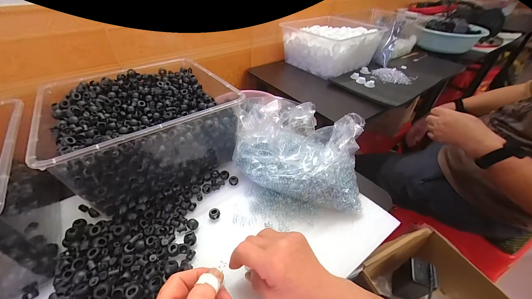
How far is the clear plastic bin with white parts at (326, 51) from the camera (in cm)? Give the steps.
Edge pixels: (283, 44), (386, 29)
True size: about 41.1 cm
Apparent size = sqrt((386 - 283)^2 + (44 - 29)^2) = 104 px
Focal length: about 220 px
Depth = focal length * true size / apparent size = 220 * 41.1 / 104 = 86.9 cm
